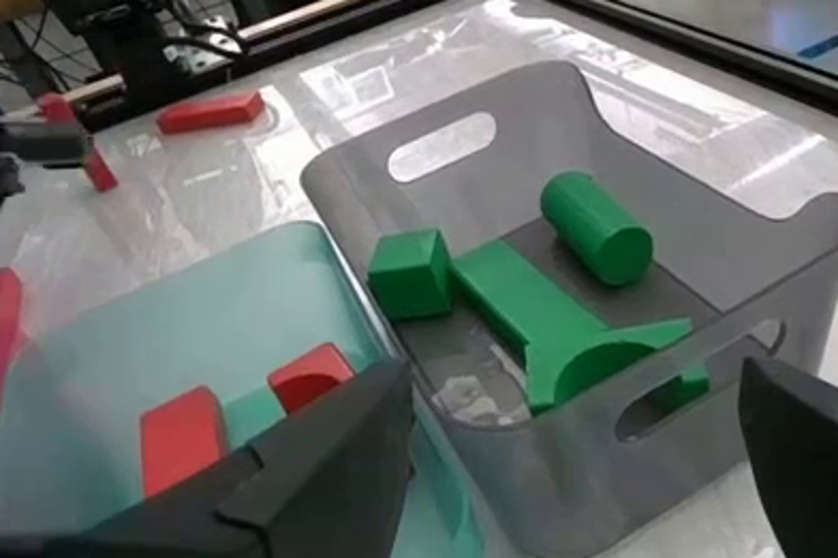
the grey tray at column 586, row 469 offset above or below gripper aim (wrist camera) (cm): down: 6
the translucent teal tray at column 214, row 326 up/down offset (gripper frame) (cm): down: 7
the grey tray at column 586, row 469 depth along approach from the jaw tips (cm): 6
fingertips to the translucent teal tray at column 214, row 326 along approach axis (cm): 17
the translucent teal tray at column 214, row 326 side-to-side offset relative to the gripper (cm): left: 14
